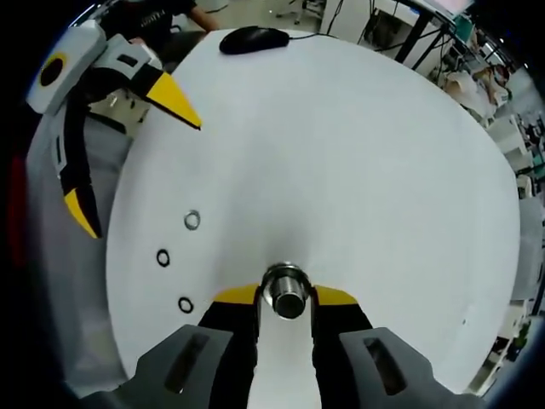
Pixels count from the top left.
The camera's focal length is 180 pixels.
**Question:** What is the distance between the camera and point (339, 195)? Use m.
**Answer:** Somewhere near 0.169 m.

**Question:** Identify the one closer to the camera: point (260, 118) or point (367, 286).
**Answer:** That would be point (367, 286).

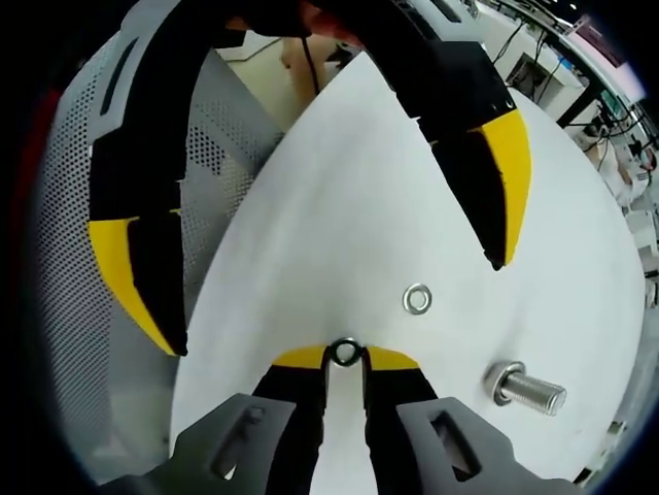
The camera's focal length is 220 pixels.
**Question:** What is the distance between the camera and point (292, 314)? Use m.
**Answer:** Somewhere near 0.130 m.

**Question:** Identify the one closer to the camera: point (198, 111) or point (183, 372).
**Answer:** That would be point (198, 111).

